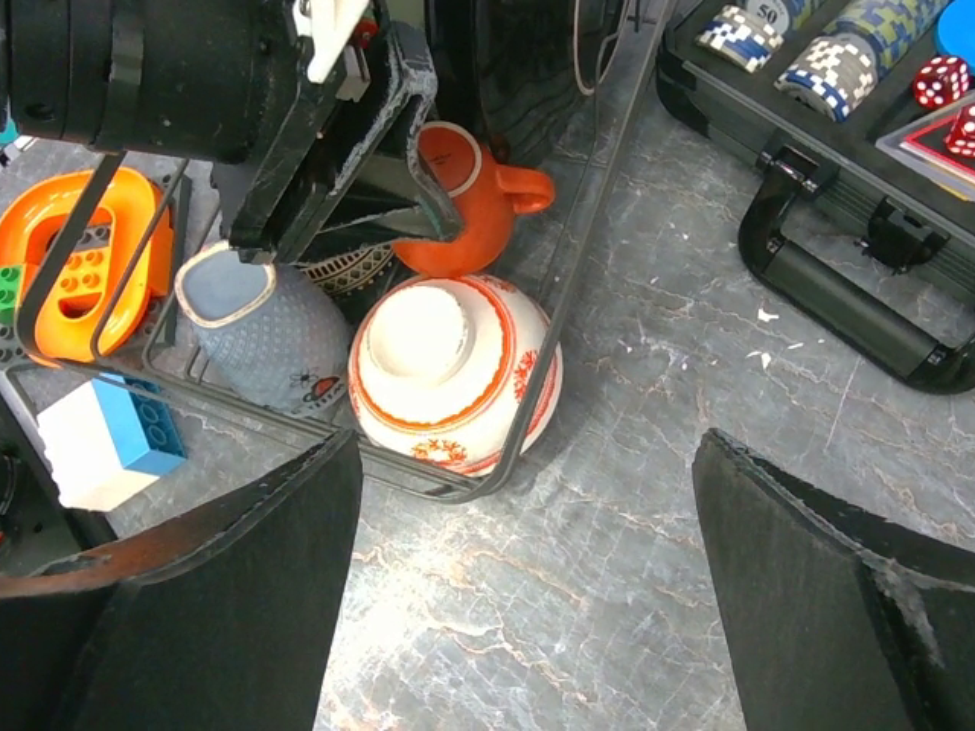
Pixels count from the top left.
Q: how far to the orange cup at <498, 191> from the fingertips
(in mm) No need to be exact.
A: 181
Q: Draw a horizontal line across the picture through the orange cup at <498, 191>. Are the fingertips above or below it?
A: below
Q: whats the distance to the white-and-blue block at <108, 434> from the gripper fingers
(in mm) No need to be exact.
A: 331
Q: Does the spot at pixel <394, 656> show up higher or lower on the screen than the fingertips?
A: lower
